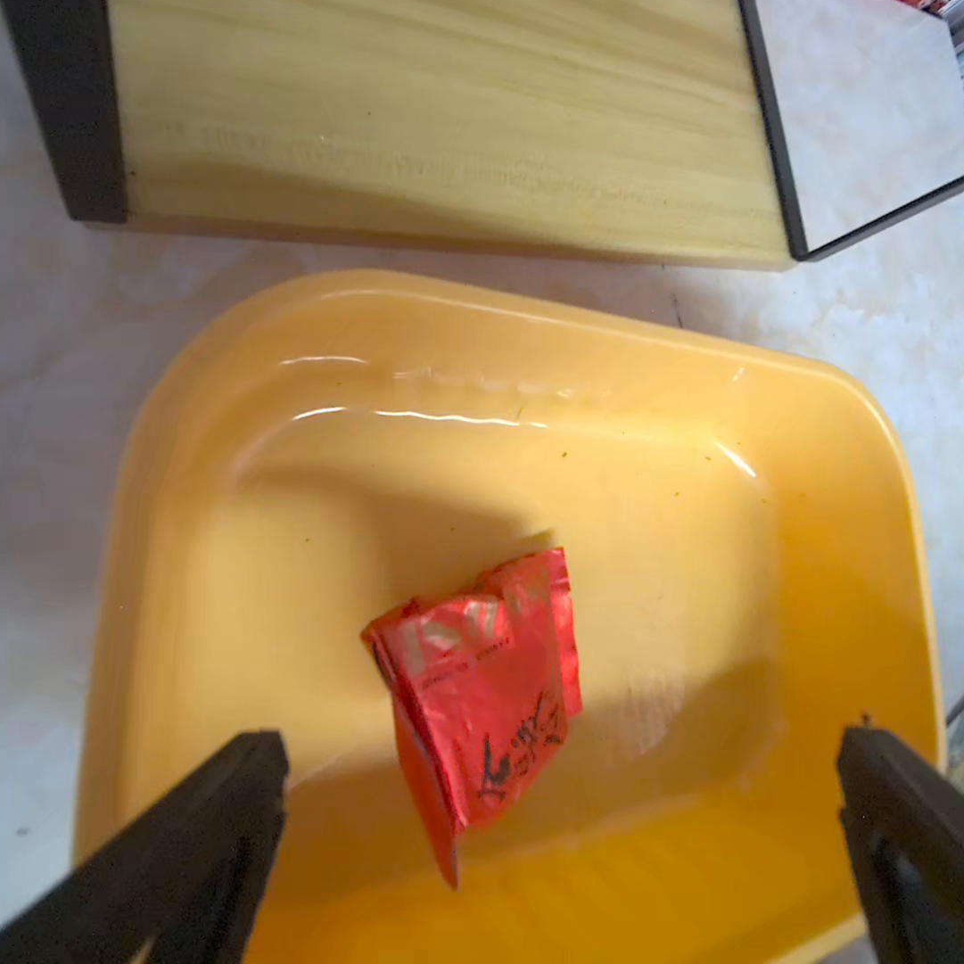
Q1. Determine whether the gripper is lined up with the red sachet to a tolerance of 5 centimetres. Yes or no?
A1. yes

Q2. Find the distance between the red sachet and the camera.
A2. 14.7 centimetres

